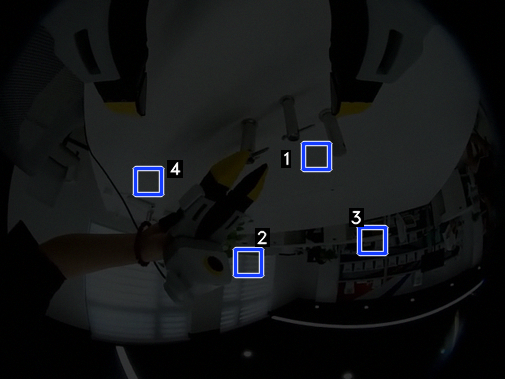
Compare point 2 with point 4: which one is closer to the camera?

Point 4.

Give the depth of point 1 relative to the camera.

0.294 m.

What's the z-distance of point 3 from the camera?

2.775 m.

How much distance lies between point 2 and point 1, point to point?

3.815 m.

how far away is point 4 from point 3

4.157 m.

